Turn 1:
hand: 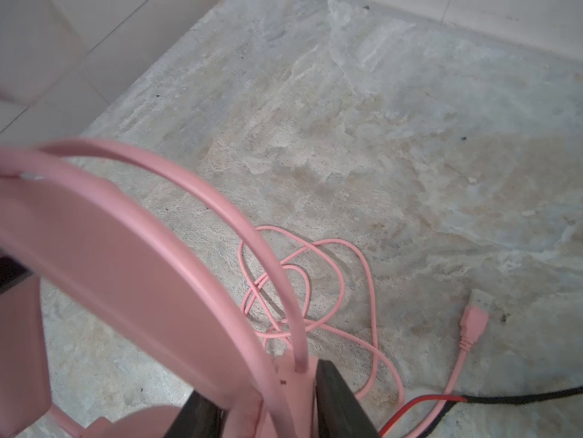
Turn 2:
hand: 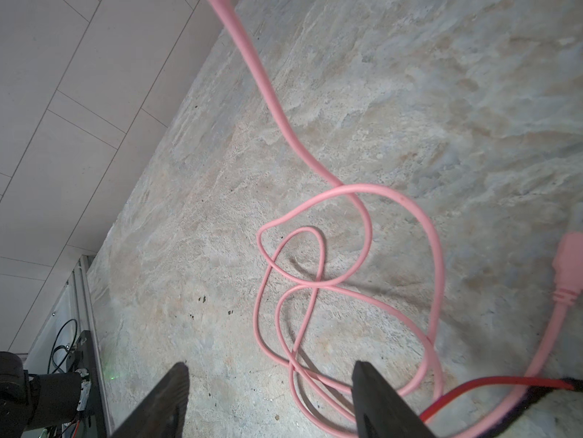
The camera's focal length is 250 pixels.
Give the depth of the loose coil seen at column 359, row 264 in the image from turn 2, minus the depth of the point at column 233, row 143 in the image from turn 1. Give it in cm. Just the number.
-14.3
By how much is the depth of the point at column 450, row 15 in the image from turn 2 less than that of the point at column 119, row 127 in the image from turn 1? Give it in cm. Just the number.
15.2
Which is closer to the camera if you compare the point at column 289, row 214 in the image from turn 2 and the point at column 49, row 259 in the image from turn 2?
point at column 289, row 214 in the image from turn 2
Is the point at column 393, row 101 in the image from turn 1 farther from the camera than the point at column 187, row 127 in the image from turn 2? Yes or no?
no
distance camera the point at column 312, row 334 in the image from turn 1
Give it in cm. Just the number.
23.5
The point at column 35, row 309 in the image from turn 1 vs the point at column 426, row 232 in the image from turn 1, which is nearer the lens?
point at column 35, row 309 in the image from turn 1
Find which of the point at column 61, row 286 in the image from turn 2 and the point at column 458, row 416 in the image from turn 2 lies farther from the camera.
point at column 61, row 286 in the image from turn 2
